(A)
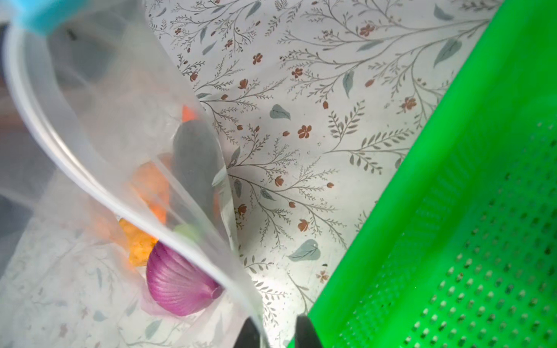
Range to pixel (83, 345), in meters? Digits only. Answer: 0.333
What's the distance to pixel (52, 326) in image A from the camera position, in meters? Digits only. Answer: 0.370
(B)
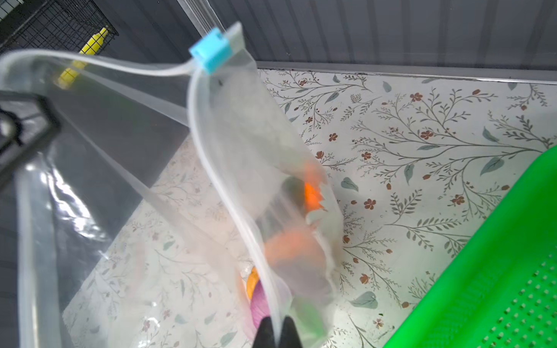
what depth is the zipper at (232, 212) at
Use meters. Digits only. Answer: 0.098
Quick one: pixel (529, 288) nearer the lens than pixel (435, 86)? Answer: yep
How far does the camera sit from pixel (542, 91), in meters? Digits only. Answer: 0.349
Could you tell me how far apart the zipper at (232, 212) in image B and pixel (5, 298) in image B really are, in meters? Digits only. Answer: 0.736
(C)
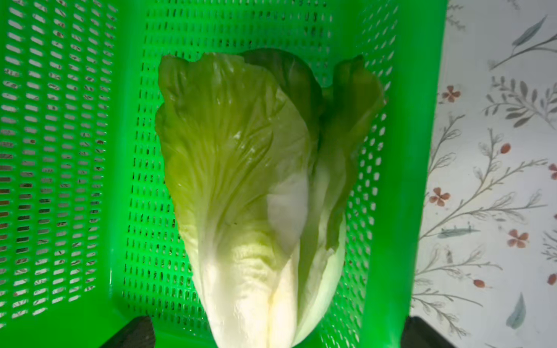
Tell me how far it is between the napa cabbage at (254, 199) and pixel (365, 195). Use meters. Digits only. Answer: 0.061
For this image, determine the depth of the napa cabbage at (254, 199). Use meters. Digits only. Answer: 0.132
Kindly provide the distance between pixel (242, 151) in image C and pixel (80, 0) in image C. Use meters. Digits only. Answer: 0.188
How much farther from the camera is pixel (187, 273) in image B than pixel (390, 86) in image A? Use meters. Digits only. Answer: 0.189
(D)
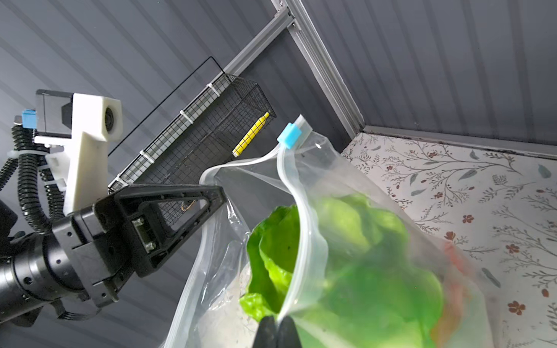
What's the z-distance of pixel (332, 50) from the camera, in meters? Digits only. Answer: 0.702
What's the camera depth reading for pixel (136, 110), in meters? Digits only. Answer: 0.575
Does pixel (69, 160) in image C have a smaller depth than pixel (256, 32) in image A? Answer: yep
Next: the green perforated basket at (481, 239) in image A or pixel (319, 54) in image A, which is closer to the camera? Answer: green perforated basket at (481, 239) in image A
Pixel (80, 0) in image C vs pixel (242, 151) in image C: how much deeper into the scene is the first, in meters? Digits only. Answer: 0.069
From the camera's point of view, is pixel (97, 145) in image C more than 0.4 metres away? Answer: nope
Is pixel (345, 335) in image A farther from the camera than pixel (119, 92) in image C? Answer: nope
